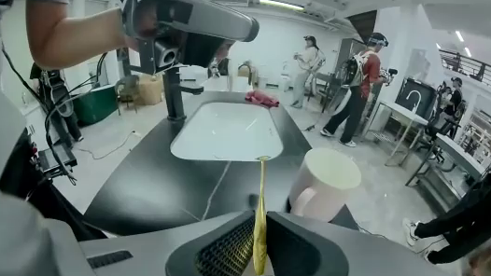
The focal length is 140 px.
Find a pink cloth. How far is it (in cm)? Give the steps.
Position in the image: (255, 96)
Edges: (247, 93), (278, 105)
Size in pixels = sqrt((278 - 247)**2 + (105 - 93)**2) = 33 px
Actual size ~ 16.6 cm
Depth = focal length * actual size / size in pixels = 140 * 16.6 / 33 = 70.4 cm
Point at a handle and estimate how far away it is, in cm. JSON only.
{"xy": [309, 193], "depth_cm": 15.2}
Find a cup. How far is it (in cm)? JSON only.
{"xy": [328, 178], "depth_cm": 15.8}
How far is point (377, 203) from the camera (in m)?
1.125
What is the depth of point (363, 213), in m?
1.035
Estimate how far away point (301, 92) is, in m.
2.929
